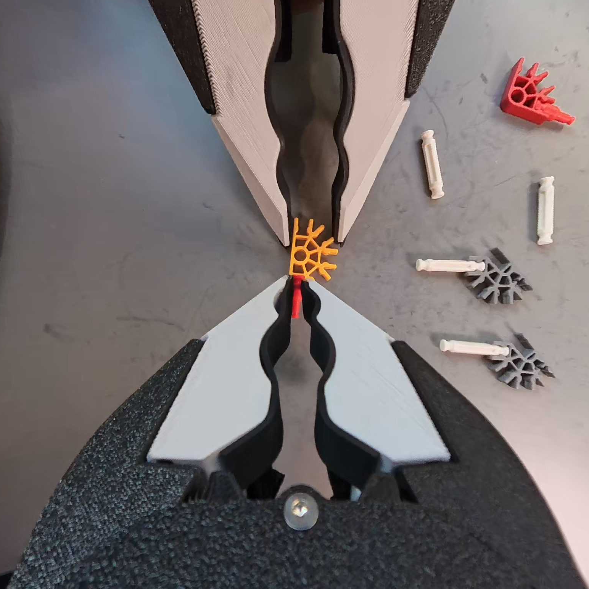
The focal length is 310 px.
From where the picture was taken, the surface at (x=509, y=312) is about 160 millimetres away.
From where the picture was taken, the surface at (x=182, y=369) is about 85 millimetres away.
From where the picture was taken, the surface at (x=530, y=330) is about 160 millimetres away.
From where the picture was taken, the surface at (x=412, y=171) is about 164 millimetres away.
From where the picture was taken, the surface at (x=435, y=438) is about 66 millimetres away.
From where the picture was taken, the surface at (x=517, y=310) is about 160 millimetres away.
